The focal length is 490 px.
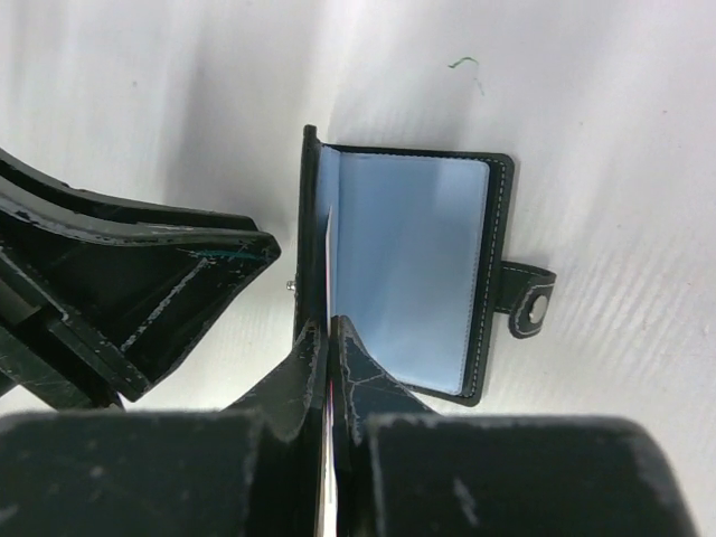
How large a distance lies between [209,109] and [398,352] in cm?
14.8

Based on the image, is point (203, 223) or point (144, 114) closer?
point (203, 223)

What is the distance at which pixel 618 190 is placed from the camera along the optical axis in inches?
7.10

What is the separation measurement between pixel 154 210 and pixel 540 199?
0.154 meters

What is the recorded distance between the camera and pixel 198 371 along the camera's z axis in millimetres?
261

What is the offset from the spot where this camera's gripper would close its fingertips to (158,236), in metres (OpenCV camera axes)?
(-0.062, -0.029, 0.020)

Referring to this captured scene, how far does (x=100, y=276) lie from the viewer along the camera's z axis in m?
0.161

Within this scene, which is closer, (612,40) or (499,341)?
(612,40)

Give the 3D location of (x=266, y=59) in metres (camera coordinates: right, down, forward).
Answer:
(-0.042, -0.096, 0.220)

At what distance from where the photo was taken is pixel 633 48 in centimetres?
17.2

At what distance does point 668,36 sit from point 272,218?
16.8 centimetres

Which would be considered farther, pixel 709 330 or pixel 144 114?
pixel 144 114

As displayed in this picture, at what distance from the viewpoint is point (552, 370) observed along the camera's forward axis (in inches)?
7.77

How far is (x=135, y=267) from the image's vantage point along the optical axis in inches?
6.72

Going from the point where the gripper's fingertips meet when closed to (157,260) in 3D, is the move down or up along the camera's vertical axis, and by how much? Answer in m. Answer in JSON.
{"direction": "up", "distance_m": 0.020}

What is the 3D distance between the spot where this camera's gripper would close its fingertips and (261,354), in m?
0.107

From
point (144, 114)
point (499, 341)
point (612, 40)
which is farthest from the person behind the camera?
point (144, 114)

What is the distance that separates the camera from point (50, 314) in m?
0.148

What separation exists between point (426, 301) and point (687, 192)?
3.97 inches

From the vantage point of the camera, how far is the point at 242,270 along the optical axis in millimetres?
205

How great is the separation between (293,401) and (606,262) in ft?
0.487

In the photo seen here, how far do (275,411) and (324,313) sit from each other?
0.066m

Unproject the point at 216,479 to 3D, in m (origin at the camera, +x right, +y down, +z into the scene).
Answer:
(-0.009, 0.014, 0.031)

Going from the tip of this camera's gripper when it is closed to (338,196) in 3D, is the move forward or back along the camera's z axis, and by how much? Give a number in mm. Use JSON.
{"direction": "forward", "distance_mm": 55}

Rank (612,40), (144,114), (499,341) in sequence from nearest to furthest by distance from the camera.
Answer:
(612,40) → (499,341) → (144,114)

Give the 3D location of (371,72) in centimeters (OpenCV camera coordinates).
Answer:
(0.6, -8.3, 20.4)

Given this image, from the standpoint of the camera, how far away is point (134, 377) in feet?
0.564
